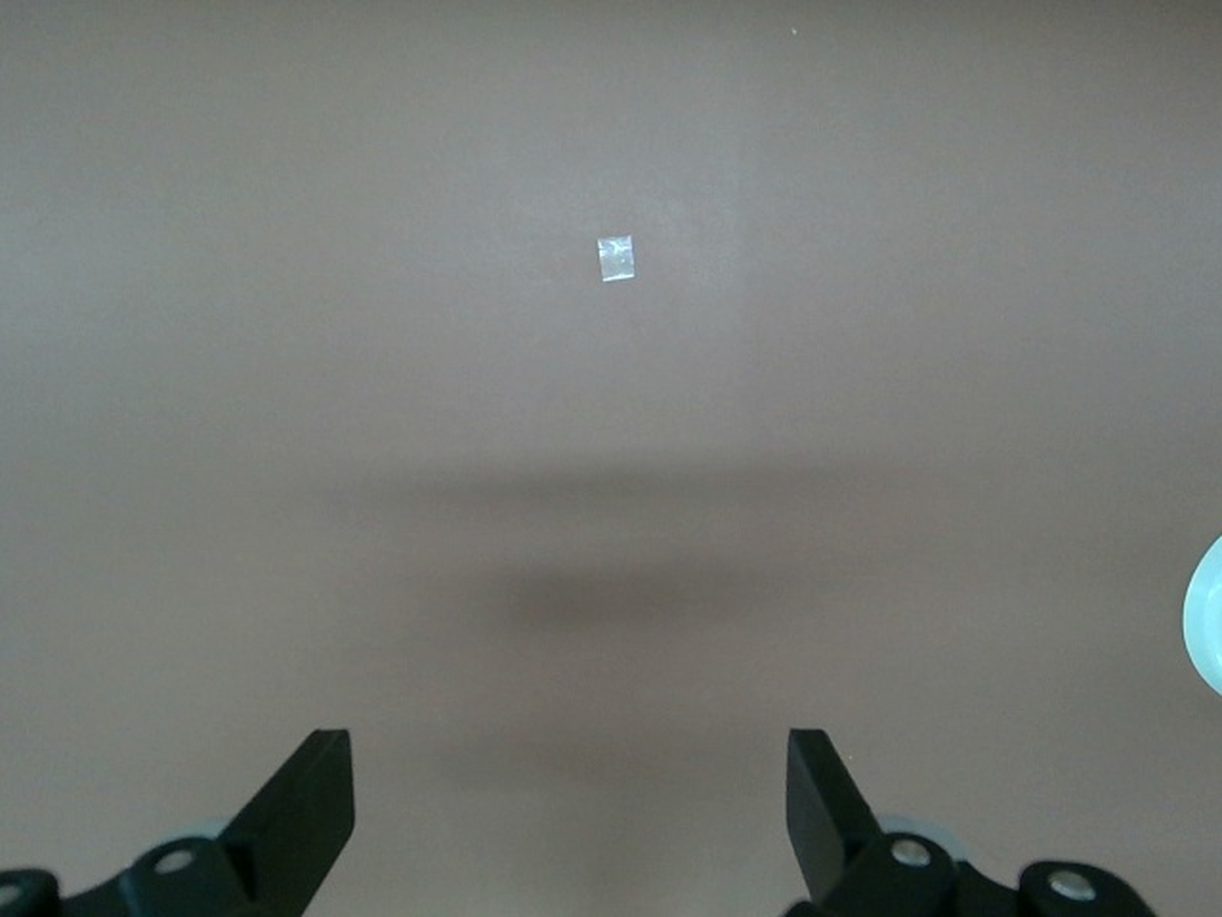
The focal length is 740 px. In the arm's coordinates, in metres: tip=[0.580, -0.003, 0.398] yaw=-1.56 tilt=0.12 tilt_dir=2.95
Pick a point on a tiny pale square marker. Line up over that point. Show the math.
Tiny pale square marker: at (617, 262)
Going straight down, the gripper lands at: (615, 439)
Error right in the picture ≈ 0.005 m
Error up in the picture ≈ 0.129 m
Picture right, in the arm's axes = (cos(yaw), sin(yaw)) = (cos(-1.56), sin(-1.56)) = (0.011, -1.000)
Picture up, in the arm's axes = (-sin(yaw), cos(yaw)) = (1.000, 0.011)
Move = error right × picture right + error up × picture up = 0.005 × (0.011, -1.000) + 0.129 × (1.000, 0.011) = (0.129, -0.004) m
New position = tip + move = (0.580, -0.003) + (0.129, -0.004) = (0.709, -0.007) m
Length of the move = √(0.129² + (-0.004)²) = 0.129 m
Lined up to begin with (within 0.02 m)? 0.129 ≥ 0.02, so no
